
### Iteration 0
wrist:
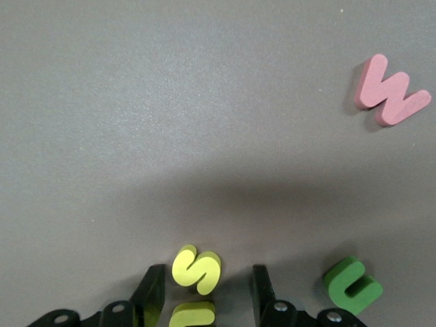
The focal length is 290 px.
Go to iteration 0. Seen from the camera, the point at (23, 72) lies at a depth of 15 cm.

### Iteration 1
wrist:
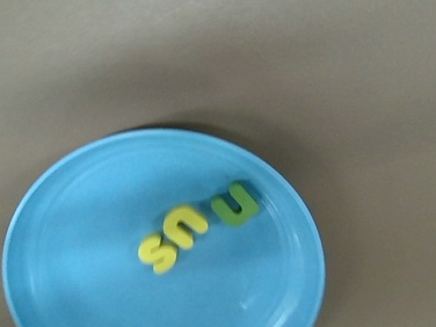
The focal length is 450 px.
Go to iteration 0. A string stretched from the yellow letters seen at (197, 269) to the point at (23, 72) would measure 13 cm.
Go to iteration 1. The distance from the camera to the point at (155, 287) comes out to 29 cm.
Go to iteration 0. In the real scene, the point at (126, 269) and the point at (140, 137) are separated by 7 cm, point to point.
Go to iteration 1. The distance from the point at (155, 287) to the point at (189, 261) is 3 cm.
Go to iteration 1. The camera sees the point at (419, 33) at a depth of 26 cm.
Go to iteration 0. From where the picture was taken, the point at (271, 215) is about 15 cm away.
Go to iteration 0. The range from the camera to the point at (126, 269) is 15 cm.
